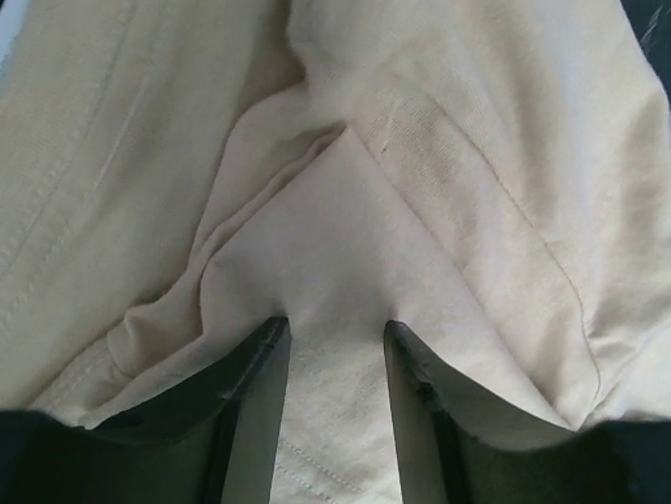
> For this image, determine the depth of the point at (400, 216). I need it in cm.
14.2 centimeters
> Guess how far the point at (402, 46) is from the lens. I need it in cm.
12.7 centimeters
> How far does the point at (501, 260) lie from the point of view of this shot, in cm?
16.1 centimeters
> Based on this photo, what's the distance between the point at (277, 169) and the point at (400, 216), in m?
0.036 meters
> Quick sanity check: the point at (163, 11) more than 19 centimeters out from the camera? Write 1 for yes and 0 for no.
0
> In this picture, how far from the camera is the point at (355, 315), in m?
0.149 meters
